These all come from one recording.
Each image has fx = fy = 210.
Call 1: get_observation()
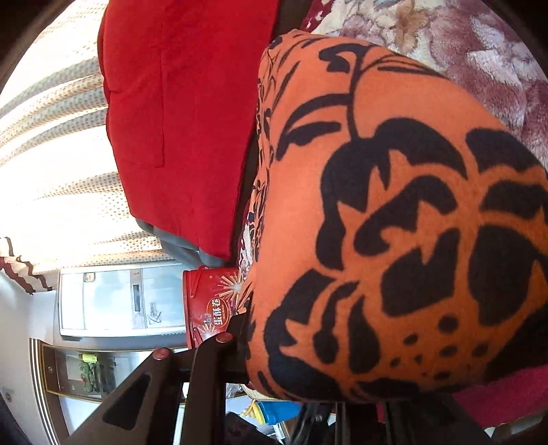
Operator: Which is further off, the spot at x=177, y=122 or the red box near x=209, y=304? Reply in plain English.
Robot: The red box near x=209, y=304 is further.
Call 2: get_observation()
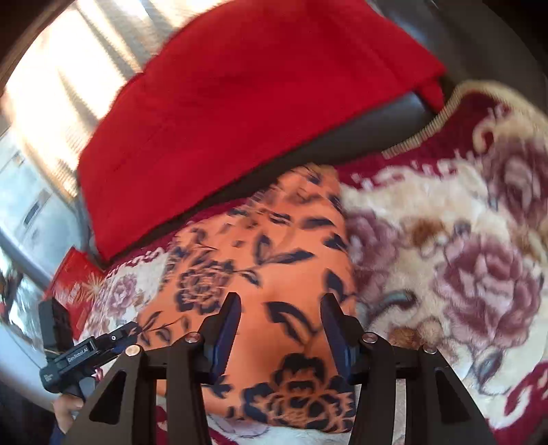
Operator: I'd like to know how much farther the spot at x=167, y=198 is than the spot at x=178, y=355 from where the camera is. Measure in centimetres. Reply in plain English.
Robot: Roughly 39.8 cm.
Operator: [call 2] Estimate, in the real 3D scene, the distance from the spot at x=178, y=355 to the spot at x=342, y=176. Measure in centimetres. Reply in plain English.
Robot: That's roughly 32.2 cm.
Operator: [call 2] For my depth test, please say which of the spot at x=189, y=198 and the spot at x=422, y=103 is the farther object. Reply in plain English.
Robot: The spot at x=189, y=198, I'd say.
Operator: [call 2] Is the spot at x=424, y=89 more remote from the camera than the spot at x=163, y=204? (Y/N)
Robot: N.
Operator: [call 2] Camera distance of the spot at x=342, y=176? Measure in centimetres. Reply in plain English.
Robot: Close to 31.6 cm.
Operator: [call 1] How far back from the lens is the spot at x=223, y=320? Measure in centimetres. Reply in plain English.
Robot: About 56.5 cm from the camera.
